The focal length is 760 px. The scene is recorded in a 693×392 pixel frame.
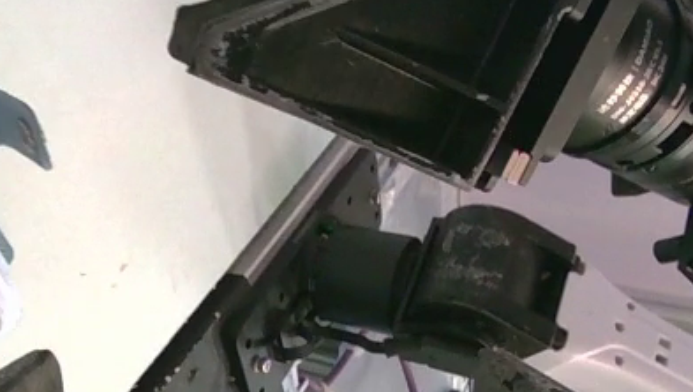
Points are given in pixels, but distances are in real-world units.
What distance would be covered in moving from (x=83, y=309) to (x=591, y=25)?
0.696ft

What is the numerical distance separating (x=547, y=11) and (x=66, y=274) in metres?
0.196

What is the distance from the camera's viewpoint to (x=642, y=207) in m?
0.725

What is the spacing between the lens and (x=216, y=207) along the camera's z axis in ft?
1.254

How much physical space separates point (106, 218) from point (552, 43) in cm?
18.5

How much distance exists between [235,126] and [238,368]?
133 millimetres

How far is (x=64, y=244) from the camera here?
28.4cm

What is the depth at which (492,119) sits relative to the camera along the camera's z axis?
212mm

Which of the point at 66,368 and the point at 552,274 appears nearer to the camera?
the point at 66,368

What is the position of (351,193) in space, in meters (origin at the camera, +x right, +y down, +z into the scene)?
(0.002, -0.001, 0.509)

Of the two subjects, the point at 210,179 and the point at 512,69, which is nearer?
the point at 512,69

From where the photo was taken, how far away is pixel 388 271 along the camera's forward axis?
1.442 ft

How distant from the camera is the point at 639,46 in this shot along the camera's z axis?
0.231 metres

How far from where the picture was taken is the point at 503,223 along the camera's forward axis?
0.428 meters

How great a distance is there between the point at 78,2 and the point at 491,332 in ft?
0.845

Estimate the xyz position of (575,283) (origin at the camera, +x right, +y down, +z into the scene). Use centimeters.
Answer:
(12.2, 4.8, 41.9)

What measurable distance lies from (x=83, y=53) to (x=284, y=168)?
180 millimetres

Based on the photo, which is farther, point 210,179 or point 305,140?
point 305,140

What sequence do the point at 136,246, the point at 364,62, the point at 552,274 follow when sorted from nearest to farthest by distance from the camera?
the point at 364,62
the point at 136,246
the point at 552,274

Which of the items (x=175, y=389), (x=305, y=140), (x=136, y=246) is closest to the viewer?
(x=136, y=246)

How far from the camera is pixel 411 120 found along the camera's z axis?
21.3 cm

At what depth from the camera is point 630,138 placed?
0.248m

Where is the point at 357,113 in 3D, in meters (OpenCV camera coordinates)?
(0.002, -0.021, 0.207)
